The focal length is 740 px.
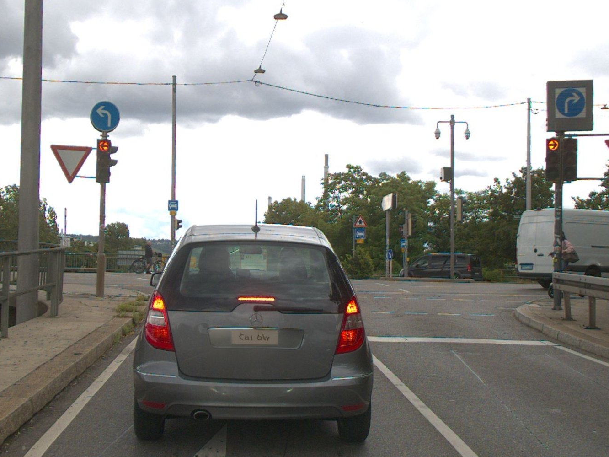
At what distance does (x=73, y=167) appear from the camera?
14791 mm

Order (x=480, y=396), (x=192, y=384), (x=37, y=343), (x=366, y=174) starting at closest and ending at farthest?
(x=192, y=384), (x=480, y=396), (x=37, y=343), (x=366, y=174)

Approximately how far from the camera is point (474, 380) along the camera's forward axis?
8.08 m

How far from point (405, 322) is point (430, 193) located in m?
47.2

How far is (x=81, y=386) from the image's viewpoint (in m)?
7.15

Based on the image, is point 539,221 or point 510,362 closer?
point 510,362

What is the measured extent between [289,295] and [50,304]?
905cm

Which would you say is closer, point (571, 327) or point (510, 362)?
point (510, 362)

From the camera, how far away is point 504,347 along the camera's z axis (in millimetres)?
10737

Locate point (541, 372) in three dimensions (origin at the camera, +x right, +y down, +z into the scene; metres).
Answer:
(2.74, 1.59, 8.72)

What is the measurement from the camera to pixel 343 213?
73.8 m

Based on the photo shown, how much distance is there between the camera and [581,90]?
1571cm

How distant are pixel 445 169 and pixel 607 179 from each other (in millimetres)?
22384

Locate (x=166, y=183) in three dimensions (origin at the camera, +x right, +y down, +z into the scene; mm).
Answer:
(-8093, -2498, 42906)

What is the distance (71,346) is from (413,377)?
153 inches

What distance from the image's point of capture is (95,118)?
49.2 ft

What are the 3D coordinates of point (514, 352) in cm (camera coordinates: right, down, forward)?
(287, 162, 1026)

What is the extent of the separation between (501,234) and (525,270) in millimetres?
25263

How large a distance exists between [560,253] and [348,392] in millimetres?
15891

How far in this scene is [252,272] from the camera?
747cm

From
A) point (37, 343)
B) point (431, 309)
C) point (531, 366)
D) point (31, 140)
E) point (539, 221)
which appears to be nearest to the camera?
point (37, 343)

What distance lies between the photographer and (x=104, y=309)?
502 inches

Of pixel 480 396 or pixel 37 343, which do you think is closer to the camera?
pixel 480 396
